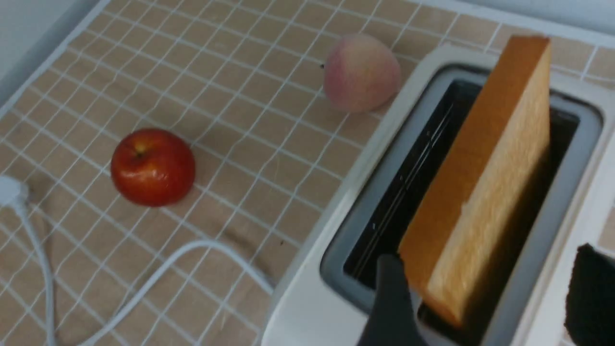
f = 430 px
What depth does the camera see the surface at (153,87) at? I need it in cm. Roughly is fine. Answer: 59 centimetres.
Ranking the surface at (352,159) and the surface at (25,186) by distance from the camera, which comes out farther? Answer: The surface at (25,186).
How far does the camera sit from the surface at (519,61)? I need it in cm. Roughly is fine. Answer: 18 centimetres.
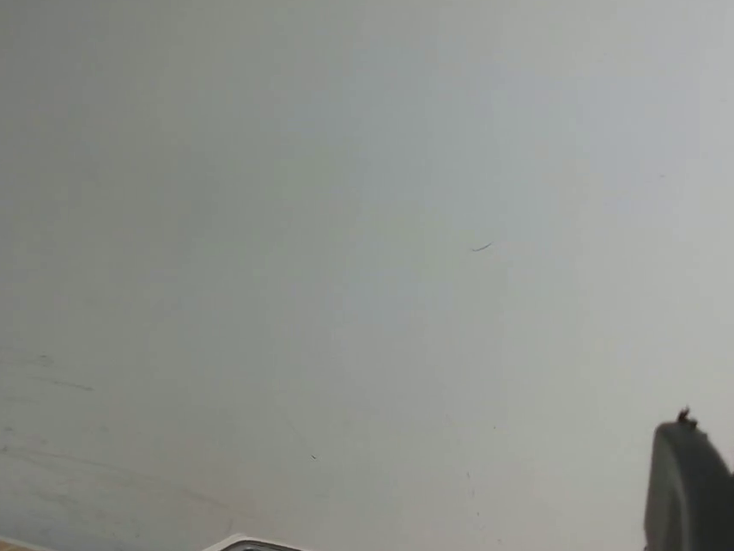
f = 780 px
What depth does the camera see the surface at (27,356) at? I need it in cm. Roughly is fine. Answer: 105 centimetres.
Ranking the surface at (375,484) and the surface at (51,250) by distance from the camera, which comes out farther? Answer: The surface at (51,250).
How far does the camera sit from the surface at (592,198)? I need it in cm. Roughly is fine. Answer: 75 centimetres.
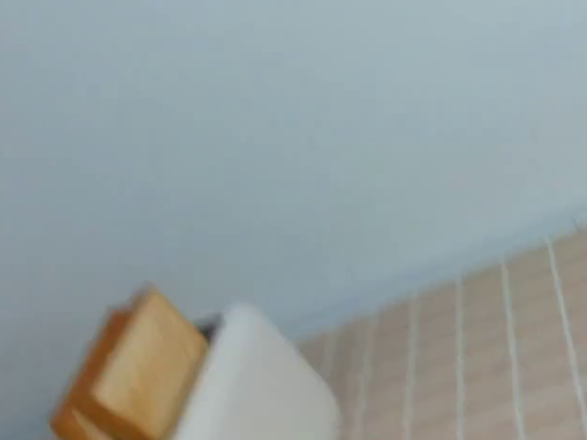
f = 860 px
What depth does the camera see the surface at (481,338) at? I need it in cm. Roughly is fine. Answer: 74 centimetres.
How far does the camera sit from the surface at (174,419)? I need it in cm. Roughly is fine. Answer: 56 centimetres.
